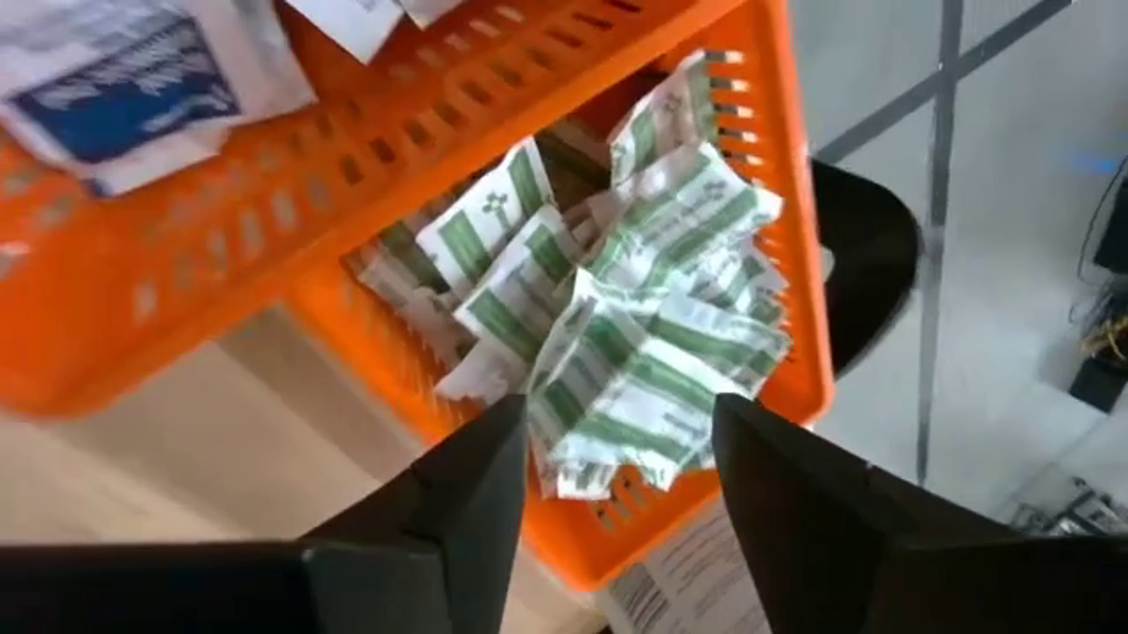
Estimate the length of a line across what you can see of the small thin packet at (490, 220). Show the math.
Real span: about 3.0 cm
Edges: (437, 269), (543, 173)
Apparent span = sqrt((543 - 437)^2 + (269 - 173)^2) = 143 px
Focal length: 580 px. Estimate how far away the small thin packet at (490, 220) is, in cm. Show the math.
Distance = focal length * real span / apparent span = 580 * 3.0 / 143 = 12.2 cm
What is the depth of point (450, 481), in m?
0.071
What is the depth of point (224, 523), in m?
0.185
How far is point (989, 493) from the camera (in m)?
3.258
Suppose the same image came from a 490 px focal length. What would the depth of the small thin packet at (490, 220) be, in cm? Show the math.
Distance = focal length * real span / apparent span = 490 * 3.0 / 143 = 10.3 cm
